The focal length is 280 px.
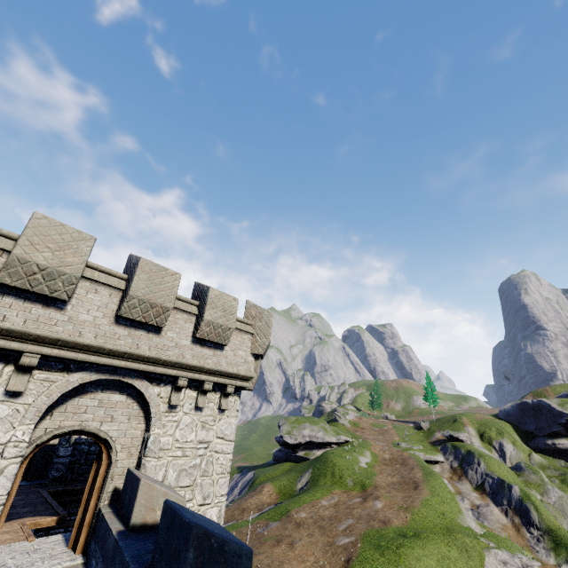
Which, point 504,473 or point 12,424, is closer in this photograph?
point 12,424

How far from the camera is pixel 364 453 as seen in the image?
45.2m

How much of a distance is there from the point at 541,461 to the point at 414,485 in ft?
97.3

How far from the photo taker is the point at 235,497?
4756 cm

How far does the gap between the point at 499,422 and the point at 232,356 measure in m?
68.4

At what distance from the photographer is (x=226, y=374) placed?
10.5 meters

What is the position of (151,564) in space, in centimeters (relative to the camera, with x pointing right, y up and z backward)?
(-231, -488, -495)

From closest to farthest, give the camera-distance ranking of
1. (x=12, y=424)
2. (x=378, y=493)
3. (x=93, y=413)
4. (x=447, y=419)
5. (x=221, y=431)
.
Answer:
(x=12, y=424) < (x=93, y=413) < (x=221, y=431) < (x=378, y=493) < (x=447, y=419)

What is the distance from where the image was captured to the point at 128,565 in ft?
16.4

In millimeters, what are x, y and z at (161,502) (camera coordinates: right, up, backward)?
(-2894, -5151, -6688)

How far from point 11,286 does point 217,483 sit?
337 inches

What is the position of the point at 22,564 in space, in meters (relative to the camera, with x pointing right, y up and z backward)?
(-5.95, -6.40, -6.47)

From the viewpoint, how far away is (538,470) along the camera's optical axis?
4312 cm

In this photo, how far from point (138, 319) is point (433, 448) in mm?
60930

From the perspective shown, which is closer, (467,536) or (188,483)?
(188,483)

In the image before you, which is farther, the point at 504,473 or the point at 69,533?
the point at 504,473

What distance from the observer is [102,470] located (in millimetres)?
7801

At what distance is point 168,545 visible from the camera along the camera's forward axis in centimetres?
471

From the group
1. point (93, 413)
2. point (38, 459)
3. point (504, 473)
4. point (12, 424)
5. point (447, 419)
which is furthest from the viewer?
point (447, 419)

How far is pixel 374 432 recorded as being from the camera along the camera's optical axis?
5788 cm

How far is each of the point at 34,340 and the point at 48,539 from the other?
5744 millimetres

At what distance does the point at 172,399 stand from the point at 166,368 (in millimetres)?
1051

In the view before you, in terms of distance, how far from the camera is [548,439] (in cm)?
4975
